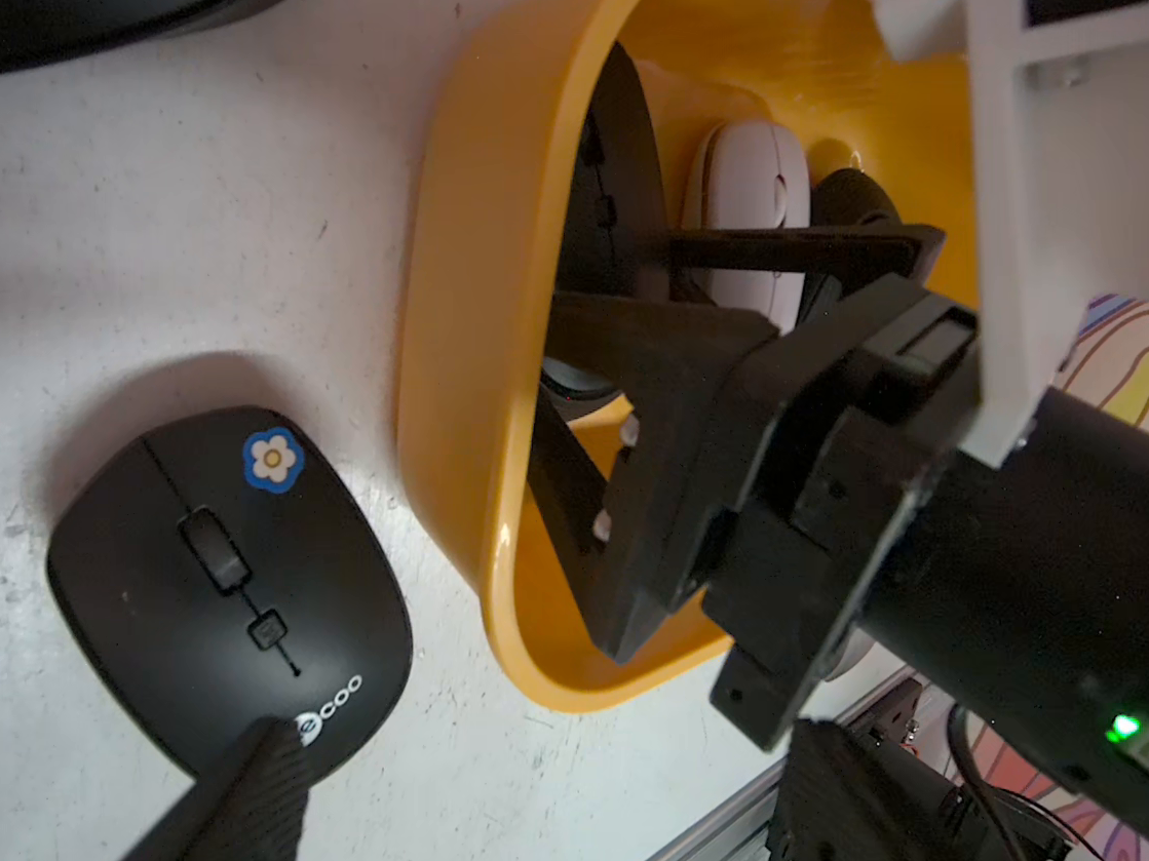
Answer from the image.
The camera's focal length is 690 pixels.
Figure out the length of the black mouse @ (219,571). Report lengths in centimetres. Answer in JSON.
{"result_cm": 8.5}
